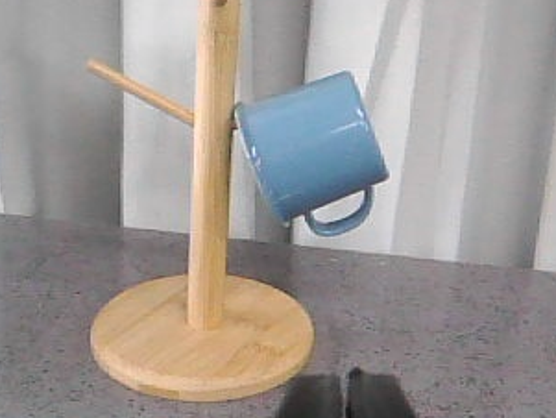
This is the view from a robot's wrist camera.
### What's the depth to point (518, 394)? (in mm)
about 516mm

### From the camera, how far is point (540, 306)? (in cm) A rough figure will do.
about 62cm

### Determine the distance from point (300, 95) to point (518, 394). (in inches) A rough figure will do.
about 8in

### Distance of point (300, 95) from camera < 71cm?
yes

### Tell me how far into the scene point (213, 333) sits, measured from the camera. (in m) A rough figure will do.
about 0.54m

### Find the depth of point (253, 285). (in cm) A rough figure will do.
about 60cm

